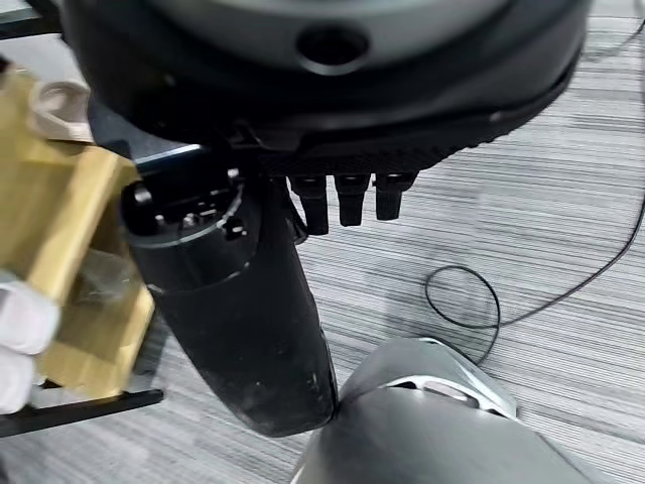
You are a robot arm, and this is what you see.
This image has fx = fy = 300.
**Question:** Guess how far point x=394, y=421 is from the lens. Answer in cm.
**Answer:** It's roughly 12.3 cm from the lens.

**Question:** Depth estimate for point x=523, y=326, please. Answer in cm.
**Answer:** I'd say 51.2 cm.

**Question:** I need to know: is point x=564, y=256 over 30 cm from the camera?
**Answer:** yes

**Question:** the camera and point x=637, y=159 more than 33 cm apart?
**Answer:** yes

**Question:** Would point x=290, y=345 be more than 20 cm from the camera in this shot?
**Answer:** no

